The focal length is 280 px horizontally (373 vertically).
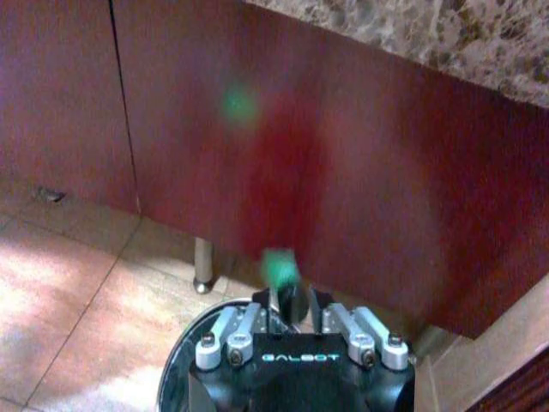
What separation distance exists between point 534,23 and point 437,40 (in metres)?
0.087

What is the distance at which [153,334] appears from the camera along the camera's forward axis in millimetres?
670

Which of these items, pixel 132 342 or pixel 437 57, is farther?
pixel 132 342

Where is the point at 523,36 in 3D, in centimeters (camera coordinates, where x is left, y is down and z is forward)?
(-25.7, -13.7, 29.0)

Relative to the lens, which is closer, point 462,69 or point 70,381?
point 462,69

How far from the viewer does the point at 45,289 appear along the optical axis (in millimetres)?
684

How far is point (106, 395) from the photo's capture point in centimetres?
57.8

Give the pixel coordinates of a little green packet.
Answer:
(280, 268)

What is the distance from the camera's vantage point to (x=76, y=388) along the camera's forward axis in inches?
22.67

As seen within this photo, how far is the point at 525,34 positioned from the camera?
290 millimetres

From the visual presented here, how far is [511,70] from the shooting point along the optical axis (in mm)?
306

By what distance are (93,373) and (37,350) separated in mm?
131

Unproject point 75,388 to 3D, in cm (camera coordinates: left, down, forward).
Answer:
(42.1, 27.6, 57.5)

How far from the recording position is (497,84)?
0.315 m

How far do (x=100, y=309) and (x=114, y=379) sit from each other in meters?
0.152

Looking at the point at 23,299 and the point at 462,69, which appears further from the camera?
the point at 23,299

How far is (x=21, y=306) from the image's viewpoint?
2.132ft
